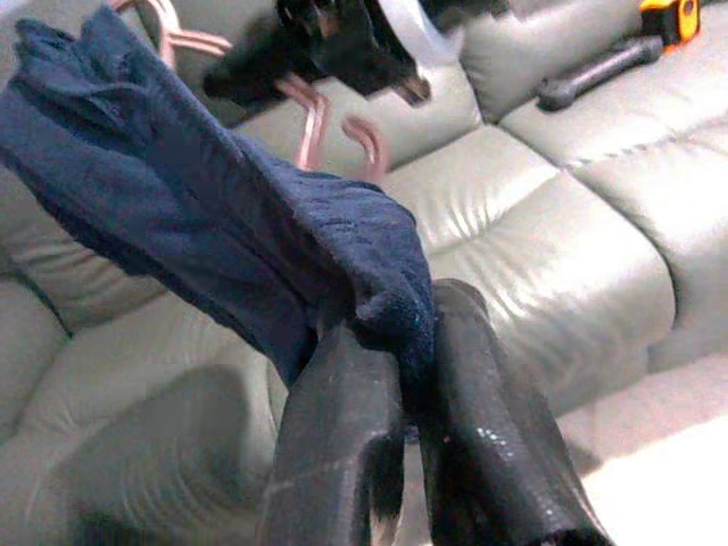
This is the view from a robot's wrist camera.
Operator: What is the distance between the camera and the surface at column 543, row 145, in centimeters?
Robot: 80.6cm.
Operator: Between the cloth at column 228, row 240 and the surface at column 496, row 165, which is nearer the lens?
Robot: The cloth at column 228, row 240.
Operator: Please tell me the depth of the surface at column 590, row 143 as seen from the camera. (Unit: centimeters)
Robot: 74.5cm.
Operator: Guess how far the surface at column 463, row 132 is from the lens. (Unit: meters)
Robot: 0.946m.
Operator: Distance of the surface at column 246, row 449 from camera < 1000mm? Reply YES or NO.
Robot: YES.
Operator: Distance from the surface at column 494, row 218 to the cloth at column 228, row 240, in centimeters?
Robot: 62.8cm.
